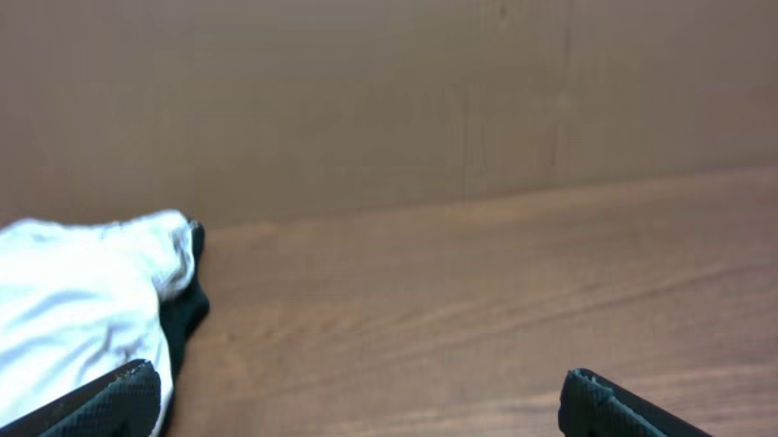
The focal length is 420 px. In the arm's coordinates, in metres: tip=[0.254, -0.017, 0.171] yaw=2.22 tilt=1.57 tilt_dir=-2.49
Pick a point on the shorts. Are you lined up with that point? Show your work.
Shorts: at (51, 312)
Where the gripper would land if lowered vertically: below the image
Error right in the image ≈ -0.239 m
Error up in the image ≈ 0.184 m
Image right, in the arm's axes = (cos(yaw), sin(yaw)) = (cos(2.22), sin(2.22)) = (-0.605, 0.797)
Image up, in the arm's axes = (-sin(yaw), cos(yaw)) = (-0.797, -0.605)
Move = error right × image right + error up × image up = -0.239 × (-0.605, 0.797) + 0.184 × (-0.797, -0.605) = (-0.002, -0.302) m
Target = tip + move = (0.254, -0.017) + (-0.002, -0.302) = (0.252, -0.319) m
Length of the move = √((-0.002)² + (-0.302)²) = 0.302 m
Lined up (within 0.02 m)? 0.302 ≥ 0.02, so no
